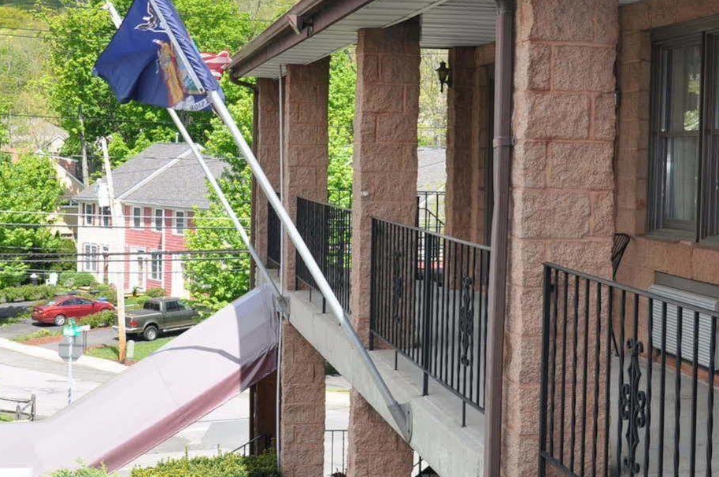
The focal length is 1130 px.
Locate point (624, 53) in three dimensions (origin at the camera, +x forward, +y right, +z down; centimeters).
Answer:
(957, 227, -158)

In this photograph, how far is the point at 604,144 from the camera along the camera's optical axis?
506cm

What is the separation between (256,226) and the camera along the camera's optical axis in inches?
572

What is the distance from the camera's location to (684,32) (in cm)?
883

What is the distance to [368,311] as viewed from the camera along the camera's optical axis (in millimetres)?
8695

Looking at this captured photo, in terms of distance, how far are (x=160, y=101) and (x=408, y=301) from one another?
3282mm

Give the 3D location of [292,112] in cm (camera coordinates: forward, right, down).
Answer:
(1196, -71, -134)

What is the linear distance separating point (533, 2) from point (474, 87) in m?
7.89

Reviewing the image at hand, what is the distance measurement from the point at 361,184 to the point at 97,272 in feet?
160

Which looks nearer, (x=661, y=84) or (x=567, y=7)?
(x=567, y=7)

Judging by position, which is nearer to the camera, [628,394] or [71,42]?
[628,394]

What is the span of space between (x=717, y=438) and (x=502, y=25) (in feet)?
8.46

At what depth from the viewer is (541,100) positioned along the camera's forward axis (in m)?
4.93

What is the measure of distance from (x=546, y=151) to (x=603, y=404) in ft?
3.72

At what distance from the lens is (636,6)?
30.5 feet

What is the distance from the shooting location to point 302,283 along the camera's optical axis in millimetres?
11851

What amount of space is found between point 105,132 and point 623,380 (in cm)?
5718

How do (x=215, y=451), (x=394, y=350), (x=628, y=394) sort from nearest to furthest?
(x=628, y=394) < (x=394, y=350) < (x=215, y=451)

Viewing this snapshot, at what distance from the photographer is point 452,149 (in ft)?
42.5

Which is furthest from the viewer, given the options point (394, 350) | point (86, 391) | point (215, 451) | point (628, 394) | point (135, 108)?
point (135, 108)

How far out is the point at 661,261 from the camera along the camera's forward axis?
8.94 m

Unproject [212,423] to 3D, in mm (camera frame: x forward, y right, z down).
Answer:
(29368, -3802, 4776)

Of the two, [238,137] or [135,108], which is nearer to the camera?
[238,137]
